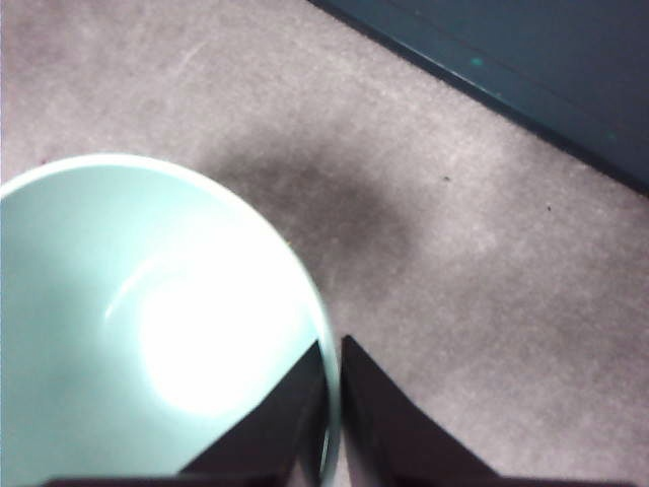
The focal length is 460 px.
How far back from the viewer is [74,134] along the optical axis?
0.187 m

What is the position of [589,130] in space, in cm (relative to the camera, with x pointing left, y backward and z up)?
(-8.1, -14.5, 3.5)

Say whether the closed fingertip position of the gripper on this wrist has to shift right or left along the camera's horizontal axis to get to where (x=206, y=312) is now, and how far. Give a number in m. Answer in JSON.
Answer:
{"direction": "left", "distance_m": 0.045}

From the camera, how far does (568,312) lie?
0.149 meters

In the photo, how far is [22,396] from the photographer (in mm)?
143

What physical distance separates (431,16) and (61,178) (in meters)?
0.127

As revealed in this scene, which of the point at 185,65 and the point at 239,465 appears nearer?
the point at 239,465

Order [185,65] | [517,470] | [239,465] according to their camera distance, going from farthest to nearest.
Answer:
[185,65], [517,470], [239,465]

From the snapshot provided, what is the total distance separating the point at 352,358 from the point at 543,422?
0.271ft

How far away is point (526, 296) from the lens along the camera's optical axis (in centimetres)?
15.2

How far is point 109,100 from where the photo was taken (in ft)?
0.607

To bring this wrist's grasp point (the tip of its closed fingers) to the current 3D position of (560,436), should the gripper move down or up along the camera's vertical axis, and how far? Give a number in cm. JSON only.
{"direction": "down", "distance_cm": 3.3}

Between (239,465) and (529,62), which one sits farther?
(529,62)

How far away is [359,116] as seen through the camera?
165mm

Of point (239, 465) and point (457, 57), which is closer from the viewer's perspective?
point (239, 465)

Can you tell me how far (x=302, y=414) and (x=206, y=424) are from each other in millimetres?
92

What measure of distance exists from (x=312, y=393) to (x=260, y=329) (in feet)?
0.226

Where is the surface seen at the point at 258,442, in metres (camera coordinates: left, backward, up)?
(0.012, -0.074, -0.032)

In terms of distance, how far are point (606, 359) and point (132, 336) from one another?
159 mm

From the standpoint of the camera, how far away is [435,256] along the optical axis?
0.158 m

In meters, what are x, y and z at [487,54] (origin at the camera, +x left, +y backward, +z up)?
(-0.052, -0.155, 0.063)

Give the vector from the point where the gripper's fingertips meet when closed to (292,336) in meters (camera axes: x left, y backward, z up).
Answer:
(0.014, -0.023, -0.001)

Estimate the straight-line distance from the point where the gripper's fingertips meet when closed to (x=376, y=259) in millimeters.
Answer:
47

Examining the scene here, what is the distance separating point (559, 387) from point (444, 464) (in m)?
0.099

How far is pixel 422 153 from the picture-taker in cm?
16.0

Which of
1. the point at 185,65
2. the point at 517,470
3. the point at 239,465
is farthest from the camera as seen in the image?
the point at 185,65

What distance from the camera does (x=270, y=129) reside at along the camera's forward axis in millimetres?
172
